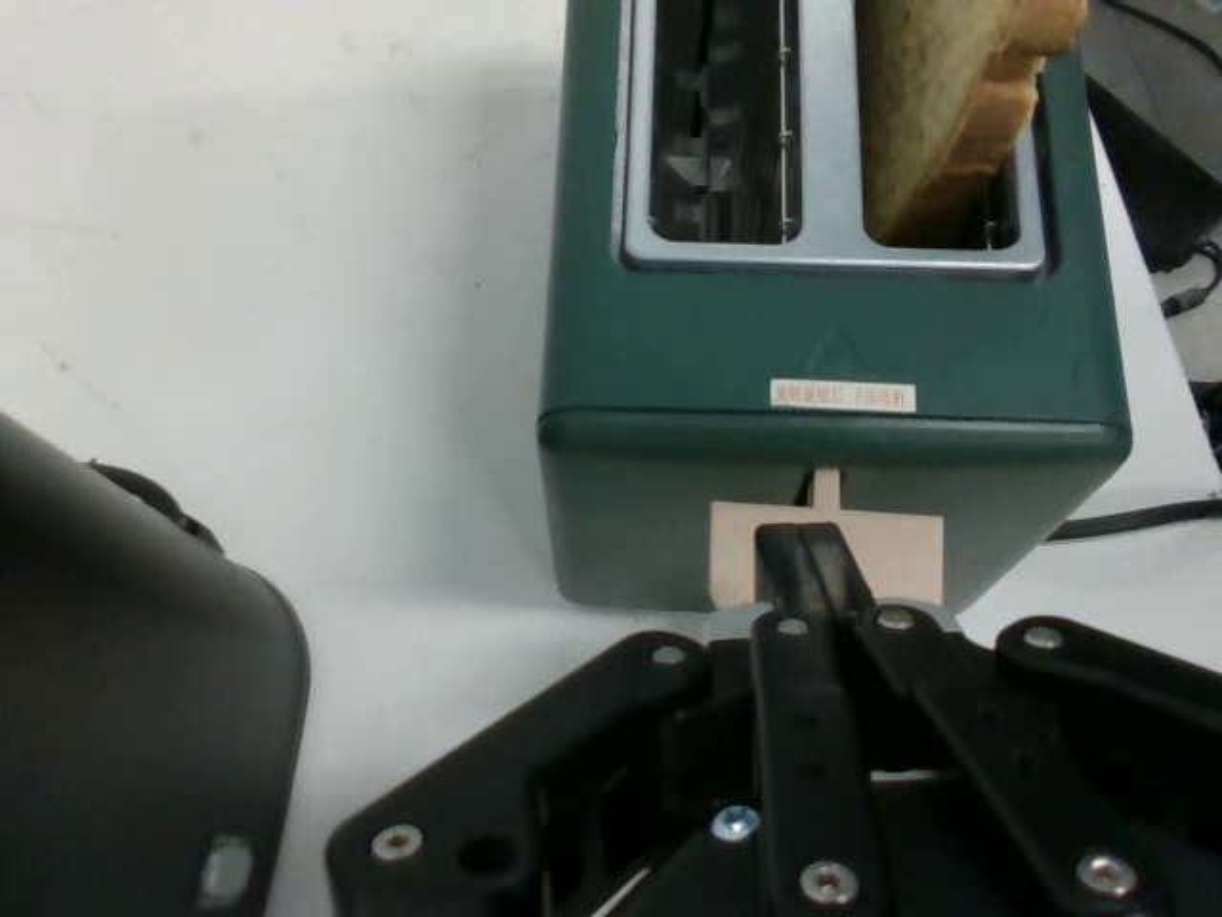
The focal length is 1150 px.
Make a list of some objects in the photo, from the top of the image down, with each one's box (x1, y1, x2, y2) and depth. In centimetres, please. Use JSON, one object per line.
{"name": "bread slice", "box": [857, 0, 1088, 246], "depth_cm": 26.1}
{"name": "green toaster", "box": [537, 0, 1130, 611], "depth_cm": 24.5}

